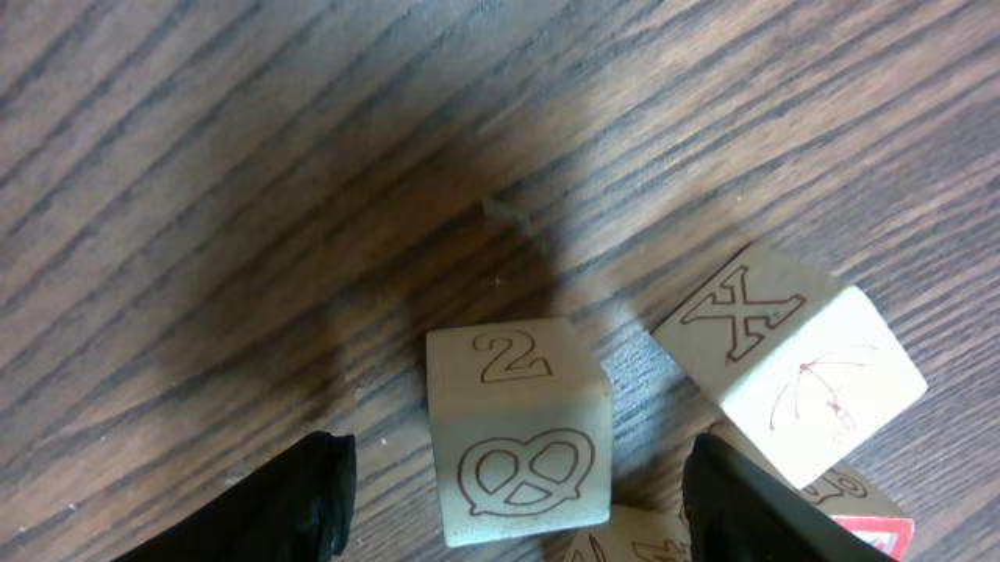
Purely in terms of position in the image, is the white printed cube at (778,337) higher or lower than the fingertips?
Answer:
higher
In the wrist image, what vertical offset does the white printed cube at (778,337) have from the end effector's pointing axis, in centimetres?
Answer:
2.5cm up
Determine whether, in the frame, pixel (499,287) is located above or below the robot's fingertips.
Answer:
above
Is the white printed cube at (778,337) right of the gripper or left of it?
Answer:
right
